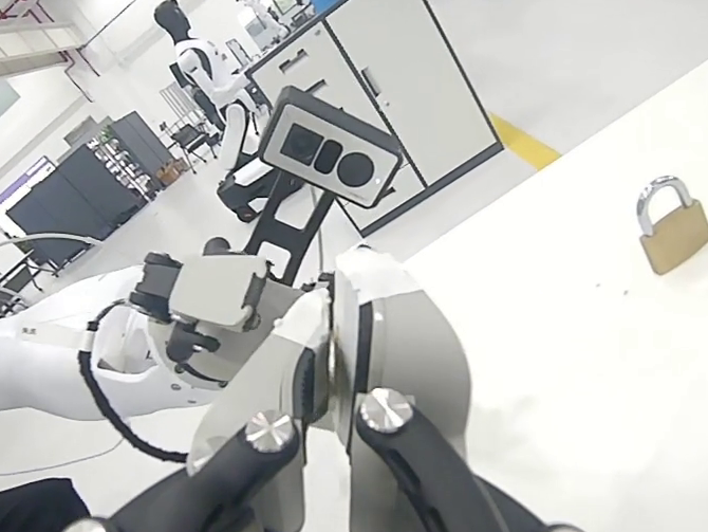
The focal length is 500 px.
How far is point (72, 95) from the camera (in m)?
5.792
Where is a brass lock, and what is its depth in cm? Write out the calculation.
Pixel: (668, 241)
Opposite edges: (642, 234), (703, 208)
Size in the image = sqrt((703 - 642)^2 + (234 - 208)^2) = 66 px
Actual size ≈ 4.3 cm
Distance from the camera = focal length * actual size / size in the image = 500 * 4.3 / 66 = 32.6 cm
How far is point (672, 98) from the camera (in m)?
0.471
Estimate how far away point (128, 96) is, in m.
6.089
